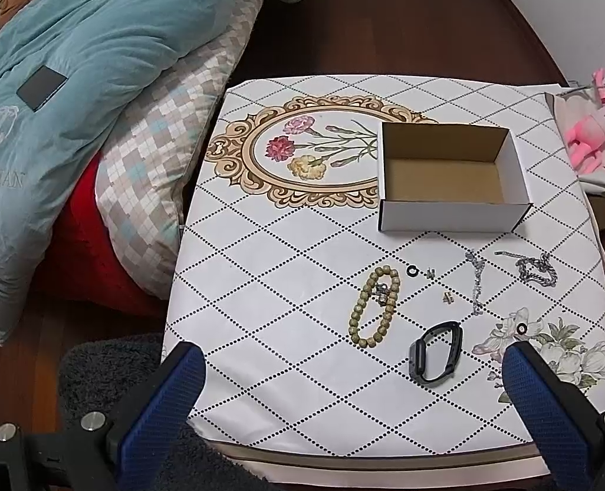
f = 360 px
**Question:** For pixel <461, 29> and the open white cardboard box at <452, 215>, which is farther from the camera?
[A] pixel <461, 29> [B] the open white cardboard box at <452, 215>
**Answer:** [A] pixel <461, 29>

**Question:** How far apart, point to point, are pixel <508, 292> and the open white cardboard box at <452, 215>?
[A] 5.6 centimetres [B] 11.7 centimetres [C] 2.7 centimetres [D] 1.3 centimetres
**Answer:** [B] 11.7 centimetres

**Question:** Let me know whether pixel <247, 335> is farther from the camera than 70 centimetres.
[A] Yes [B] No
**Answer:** [B] No

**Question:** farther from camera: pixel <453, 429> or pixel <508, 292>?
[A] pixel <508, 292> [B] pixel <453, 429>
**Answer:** [A] pixel <508, 292>

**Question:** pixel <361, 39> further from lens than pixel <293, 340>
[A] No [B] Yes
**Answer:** [B] Yes

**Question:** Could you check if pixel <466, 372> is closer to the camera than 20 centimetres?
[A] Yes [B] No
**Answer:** [B] No

